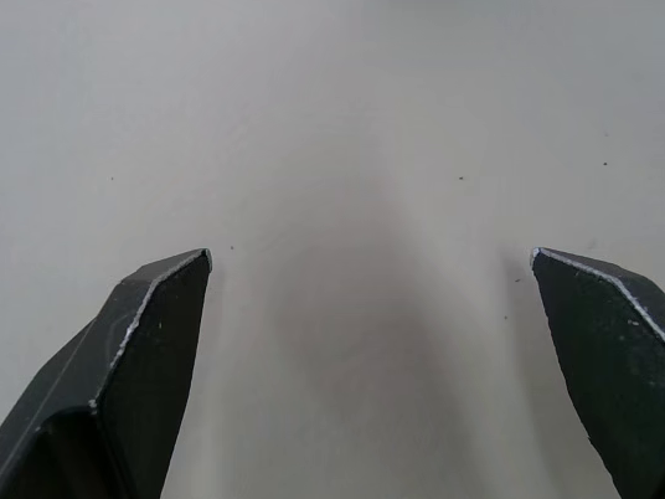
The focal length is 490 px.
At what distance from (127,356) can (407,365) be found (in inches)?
2.42

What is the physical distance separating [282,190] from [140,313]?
2.65 inches

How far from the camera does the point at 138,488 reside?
0.215 feet

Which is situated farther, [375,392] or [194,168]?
[194,168]

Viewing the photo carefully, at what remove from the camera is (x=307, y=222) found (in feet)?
0.407

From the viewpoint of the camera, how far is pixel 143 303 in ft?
0.230

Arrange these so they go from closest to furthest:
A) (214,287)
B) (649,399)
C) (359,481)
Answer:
(649,399), (359,481), (214,287)

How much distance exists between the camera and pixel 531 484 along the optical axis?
0.300 ft

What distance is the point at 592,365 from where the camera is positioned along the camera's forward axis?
7.8cm

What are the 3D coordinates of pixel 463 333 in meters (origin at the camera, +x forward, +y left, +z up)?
(0.109, -0.029, -0.019)

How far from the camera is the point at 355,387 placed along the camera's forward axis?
0.344ft

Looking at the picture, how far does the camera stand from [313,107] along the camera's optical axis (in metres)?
0.143

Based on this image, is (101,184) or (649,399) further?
(101,184)

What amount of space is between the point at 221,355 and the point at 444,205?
6.5cm

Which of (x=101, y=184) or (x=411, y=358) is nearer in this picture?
(x=411, y=358)

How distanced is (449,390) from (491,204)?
0.048 metres

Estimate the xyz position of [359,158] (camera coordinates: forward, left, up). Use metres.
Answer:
(0.133, -0.007, 0.025)

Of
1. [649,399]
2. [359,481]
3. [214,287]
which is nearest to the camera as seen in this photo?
[649,399]

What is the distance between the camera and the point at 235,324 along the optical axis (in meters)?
0.111

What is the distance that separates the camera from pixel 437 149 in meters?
0.132

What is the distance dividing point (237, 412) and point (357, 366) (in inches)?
1.06

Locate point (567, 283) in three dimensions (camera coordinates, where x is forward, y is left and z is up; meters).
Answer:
(0.086, -0.042, -0.006)
